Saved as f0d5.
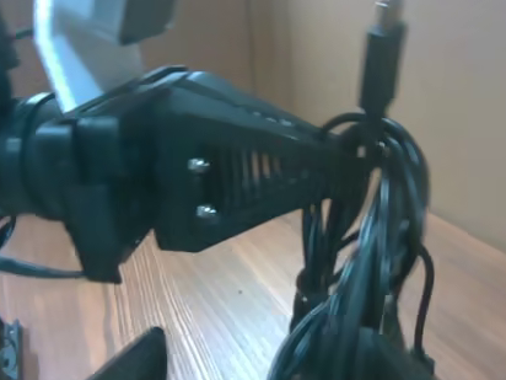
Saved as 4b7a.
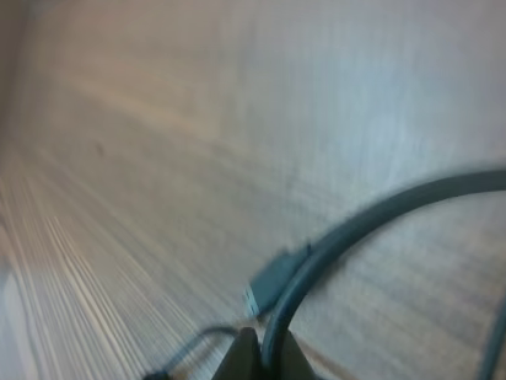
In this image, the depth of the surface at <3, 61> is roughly 70.0 cm.
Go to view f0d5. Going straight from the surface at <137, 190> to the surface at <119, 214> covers 1.2 cm.
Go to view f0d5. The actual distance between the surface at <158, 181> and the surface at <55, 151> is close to 3.8 cm.
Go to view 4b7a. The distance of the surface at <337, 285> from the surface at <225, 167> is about 9.1 cm.
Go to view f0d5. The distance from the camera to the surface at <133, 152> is 14.2 cm.
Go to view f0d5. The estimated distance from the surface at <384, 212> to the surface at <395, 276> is 1.8 cm.
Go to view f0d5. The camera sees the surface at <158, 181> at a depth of 15.8 cm.
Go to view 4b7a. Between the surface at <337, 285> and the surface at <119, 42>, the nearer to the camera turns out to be the surface at <337, 285>.
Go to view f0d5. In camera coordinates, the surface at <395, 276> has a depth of 10.9 cm.
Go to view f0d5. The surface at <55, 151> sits 13.4 cm from the camera.
